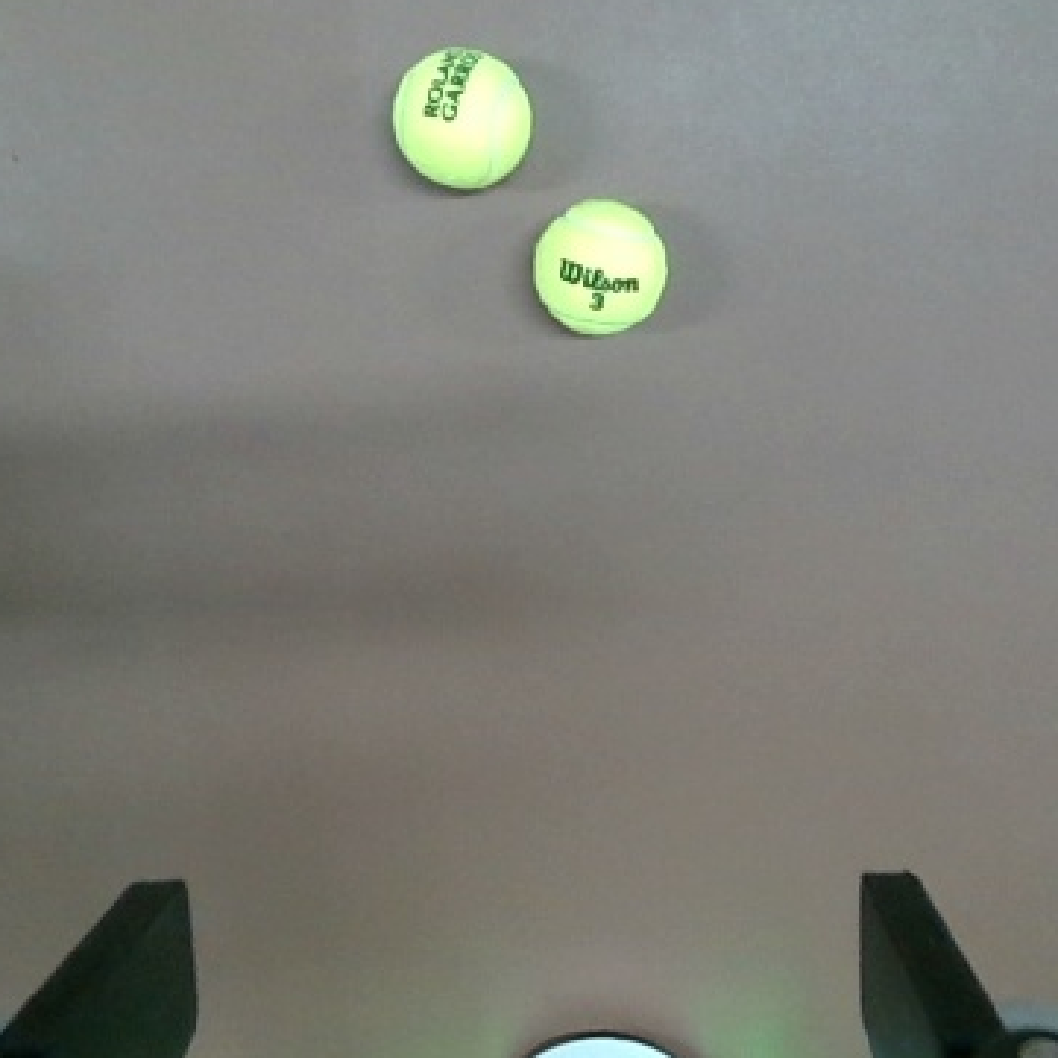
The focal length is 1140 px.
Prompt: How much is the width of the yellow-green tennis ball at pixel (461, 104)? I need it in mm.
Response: roughly 66 mm

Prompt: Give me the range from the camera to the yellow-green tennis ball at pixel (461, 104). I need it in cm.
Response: roughly 53.3 cm

